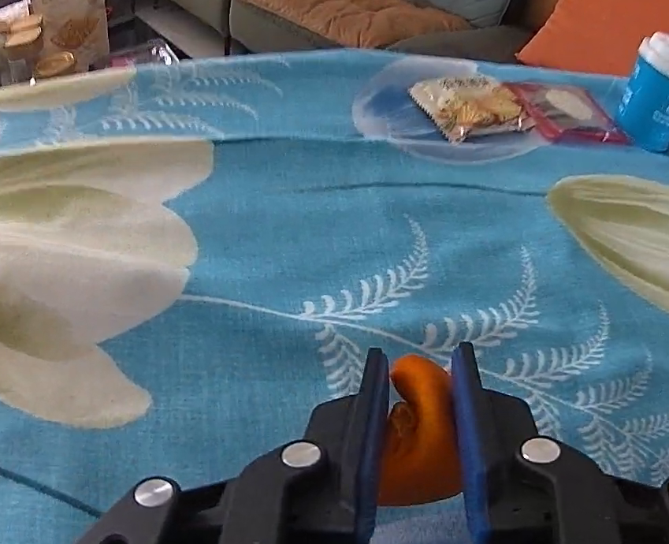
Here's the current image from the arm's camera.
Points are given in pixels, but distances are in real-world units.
**Quick check: how far is the point at 196,498 from the point at 27,345?**
10.5 cm.

**Straight-line distance, the point at 125,3 to the point at 267,329?**
236.2 cm.

**So is the blue flowered tablecloth at 98,374 further from the camera than 7 cm, would you say? Return a boolean. Not visible? Then just say 'None'.**
True.

